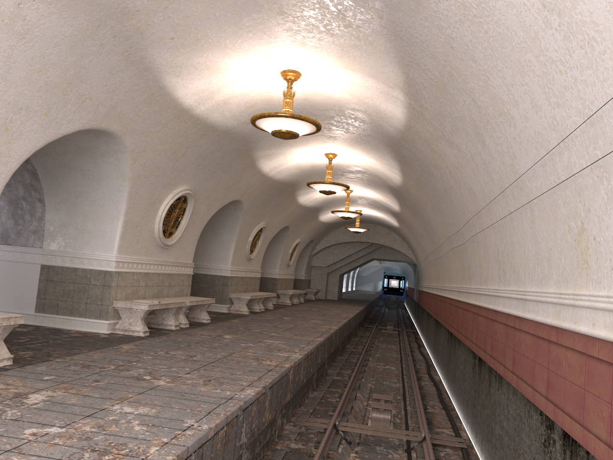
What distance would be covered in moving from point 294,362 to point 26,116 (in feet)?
14.4

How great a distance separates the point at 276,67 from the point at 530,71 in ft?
14.5

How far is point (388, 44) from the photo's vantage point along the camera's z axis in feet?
18.3

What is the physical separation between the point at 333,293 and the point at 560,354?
82.5 ft

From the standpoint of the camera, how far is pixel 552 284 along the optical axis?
407 centimetres

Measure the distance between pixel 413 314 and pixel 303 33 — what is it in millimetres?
28176

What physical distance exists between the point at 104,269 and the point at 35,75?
147 inches

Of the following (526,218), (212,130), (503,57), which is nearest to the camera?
(503,57)

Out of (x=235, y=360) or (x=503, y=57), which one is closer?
(x=503, y=57)

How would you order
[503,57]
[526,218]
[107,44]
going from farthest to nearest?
1. [107,44]
2. [526,218]
3. [503,57]

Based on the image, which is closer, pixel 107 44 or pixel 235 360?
pixel 107 44

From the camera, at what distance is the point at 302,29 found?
6.14 m

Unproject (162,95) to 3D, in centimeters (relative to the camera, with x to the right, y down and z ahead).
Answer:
(-196, -183, 723)

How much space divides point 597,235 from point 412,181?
813cm

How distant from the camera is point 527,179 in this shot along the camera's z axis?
444 cm

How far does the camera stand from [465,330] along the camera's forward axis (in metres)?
8.74

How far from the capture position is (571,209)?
3.54 m

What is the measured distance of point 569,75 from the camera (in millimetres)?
3060

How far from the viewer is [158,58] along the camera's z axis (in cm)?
642

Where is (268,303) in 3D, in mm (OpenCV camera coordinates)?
(-1228, 2369, 17153)

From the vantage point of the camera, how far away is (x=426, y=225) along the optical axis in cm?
1407

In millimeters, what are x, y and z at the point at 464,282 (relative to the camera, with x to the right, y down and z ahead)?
(2728, 902, 9145)

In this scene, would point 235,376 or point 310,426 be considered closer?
point 235,376
